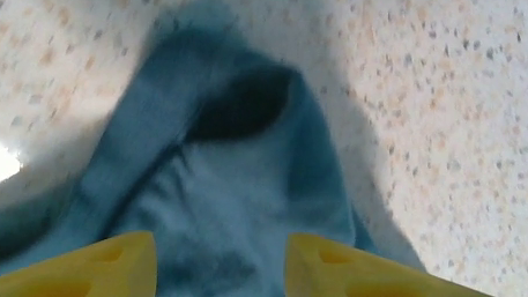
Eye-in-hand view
1. How far is the blue cloth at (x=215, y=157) from the end effector fingertips in centimeters? Tell me briefly.
roughly 4.9 cm
